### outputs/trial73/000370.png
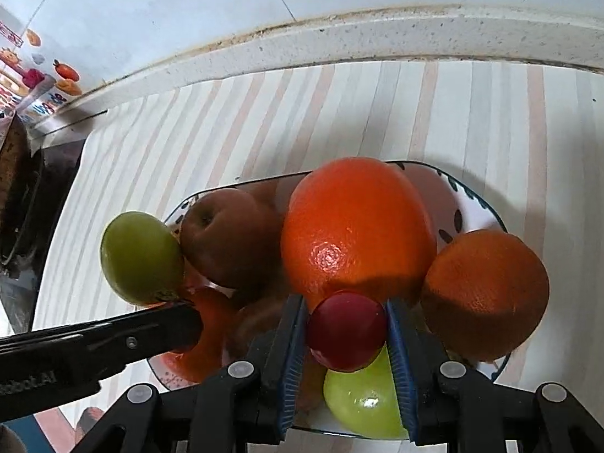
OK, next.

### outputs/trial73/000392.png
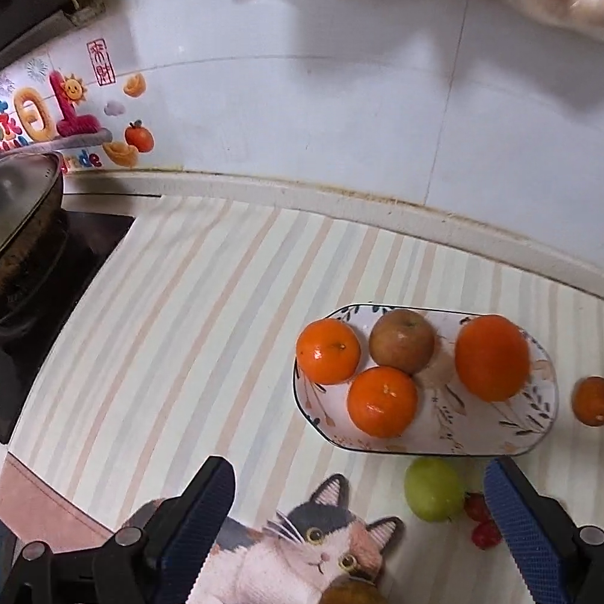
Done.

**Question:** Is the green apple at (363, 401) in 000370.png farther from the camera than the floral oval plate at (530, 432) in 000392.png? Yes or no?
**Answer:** no

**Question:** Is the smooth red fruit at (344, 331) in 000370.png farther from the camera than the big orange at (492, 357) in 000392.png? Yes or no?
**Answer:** no

